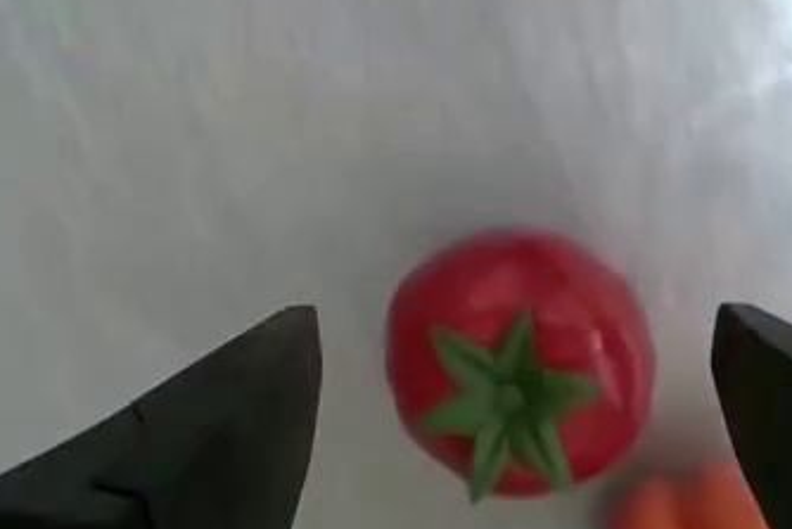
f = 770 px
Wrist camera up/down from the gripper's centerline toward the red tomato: Down.
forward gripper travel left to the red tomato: 55 millimeters.
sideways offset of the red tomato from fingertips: 8 millimeters right.
